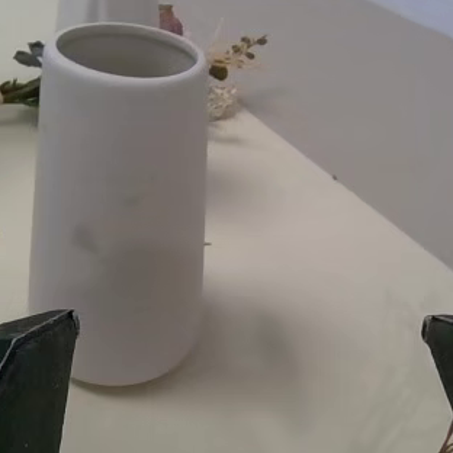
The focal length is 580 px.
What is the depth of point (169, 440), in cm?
24.4
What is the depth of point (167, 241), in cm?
21.7
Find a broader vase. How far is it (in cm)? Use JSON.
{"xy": [119, 185], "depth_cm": 19.5}
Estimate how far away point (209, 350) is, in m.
0.29
